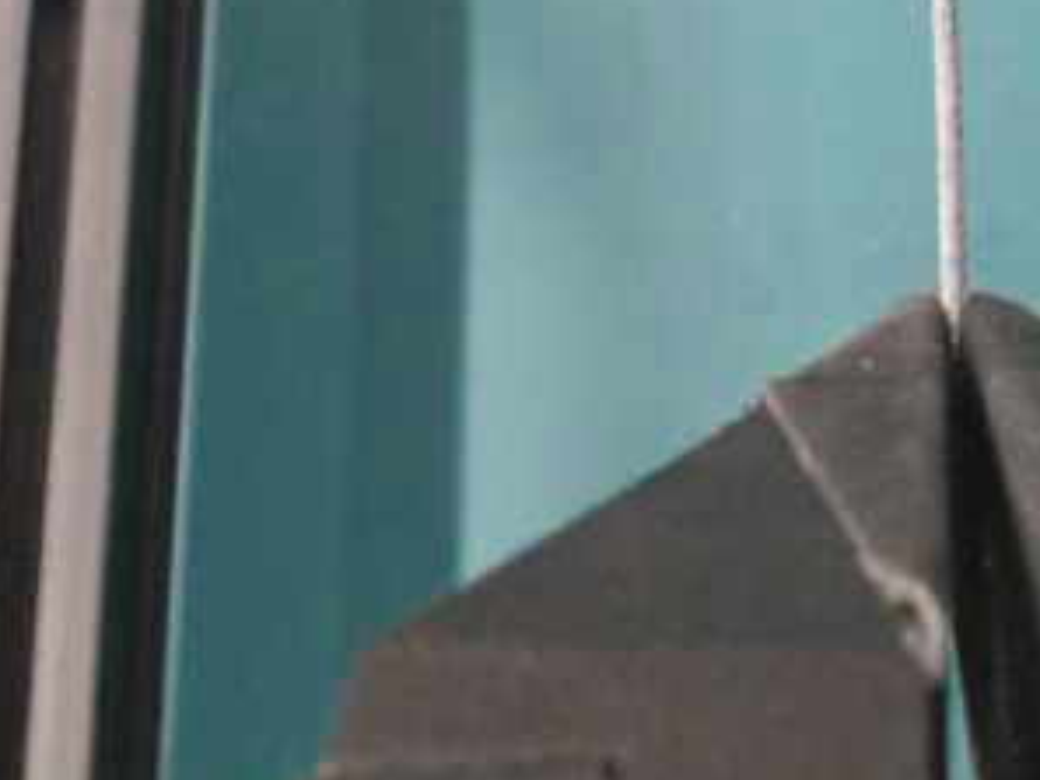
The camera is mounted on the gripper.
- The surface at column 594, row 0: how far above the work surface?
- Roughly 0.000 metres
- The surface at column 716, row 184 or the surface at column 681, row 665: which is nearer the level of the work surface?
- The surface at column 716, row 184
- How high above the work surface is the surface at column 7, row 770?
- Roughly 0.035 metres
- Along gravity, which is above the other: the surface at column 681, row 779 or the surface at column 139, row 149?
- The surface at column 681, row 779
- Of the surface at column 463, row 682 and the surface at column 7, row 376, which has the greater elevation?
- The surface at column 463, row 682
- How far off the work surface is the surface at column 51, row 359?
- Roughly 0.035 metres
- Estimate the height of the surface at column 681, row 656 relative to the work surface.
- Roughly 0.196 metres
